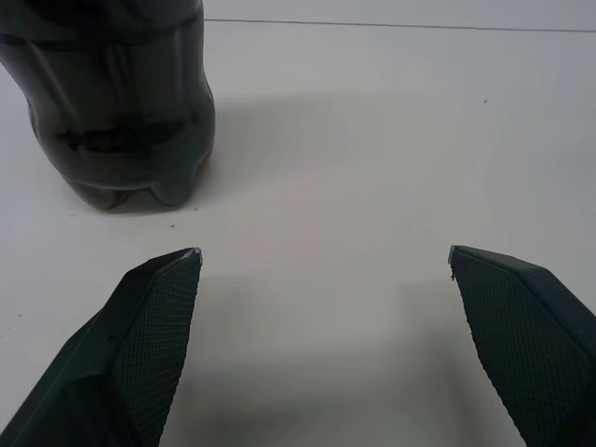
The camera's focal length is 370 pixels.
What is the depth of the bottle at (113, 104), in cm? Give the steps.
Physical size: about 5.3 cm
Endpoints: (29, 104), (213, 104)
Size in the image = 213 - 29 = 184 px
Depth = focal length * physical size / size in the image = 370 * 5.3 / 184 = 10.7 cm
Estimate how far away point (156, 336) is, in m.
0.071
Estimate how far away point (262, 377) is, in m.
0.097
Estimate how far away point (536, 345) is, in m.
0.067
